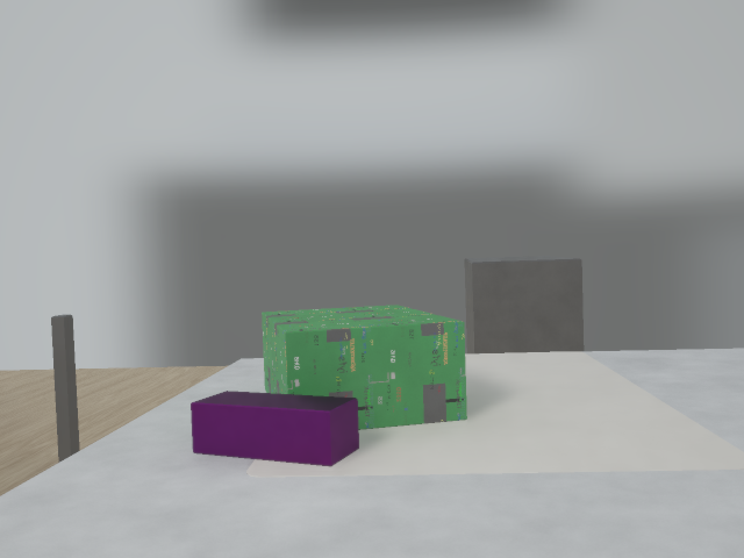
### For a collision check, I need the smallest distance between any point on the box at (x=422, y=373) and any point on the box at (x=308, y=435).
about 1.6 cm

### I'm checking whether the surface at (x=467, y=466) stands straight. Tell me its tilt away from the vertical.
about 90°

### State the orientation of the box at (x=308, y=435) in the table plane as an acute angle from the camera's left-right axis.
about 23°

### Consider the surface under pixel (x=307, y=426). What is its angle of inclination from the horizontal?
about 90°

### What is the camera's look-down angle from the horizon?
about 2°

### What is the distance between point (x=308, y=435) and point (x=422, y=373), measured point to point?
about 12.5 cm

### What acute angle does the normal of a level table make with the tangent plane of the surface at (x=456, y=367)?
about 0°

